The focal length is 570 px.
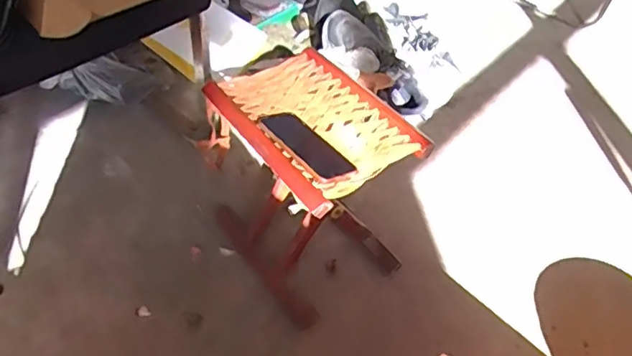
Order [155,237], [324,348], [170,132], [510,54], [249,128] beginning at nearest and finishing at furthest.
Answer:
[249,128] < [324,348] < [155,237] < [170,132] < [510,54]

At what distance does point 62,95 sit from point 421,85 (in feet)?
2.827

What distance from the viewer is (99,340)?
950mm

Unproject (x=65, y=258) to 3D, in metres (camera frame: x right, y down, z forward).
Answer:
(-0.475, 0.153, 1.087)

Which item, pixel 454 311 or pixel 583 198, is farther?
pixel 583 198

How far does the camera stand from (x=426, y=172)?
129.8 cm

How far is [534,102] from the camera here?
5.059ft

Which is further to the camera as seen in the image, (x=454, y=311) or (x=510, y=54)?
(x=510, y=54)

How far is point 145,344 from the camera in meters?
0.954

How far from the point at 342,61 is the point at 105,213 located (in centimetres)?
59.7

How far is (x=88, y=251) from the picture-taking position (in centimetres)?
109.9

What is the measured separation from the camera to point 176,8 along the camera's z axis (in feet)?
3.039

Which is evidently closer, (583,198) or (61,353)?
(61,353)

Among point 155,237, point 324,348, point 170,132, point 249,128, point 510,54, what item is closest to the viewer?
point 249,128

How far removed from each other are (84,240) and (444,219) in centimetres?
73.7

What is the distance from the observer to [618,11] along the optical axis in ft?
5.934

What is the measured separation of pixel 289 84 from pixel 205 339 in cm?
46.1

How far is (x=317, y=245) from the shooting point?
111.1cm

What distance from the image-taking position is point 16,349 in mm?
933

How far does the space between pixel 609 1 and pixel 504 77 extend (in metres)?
0.527

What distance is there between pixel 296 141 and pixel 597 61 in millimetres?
1219

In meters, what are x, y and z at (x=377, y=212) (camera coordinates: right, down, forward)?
(0.130, 0.074, 1.210)

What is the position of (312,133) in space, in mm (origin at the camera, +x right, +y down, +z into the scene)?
(-5, -71, 903)
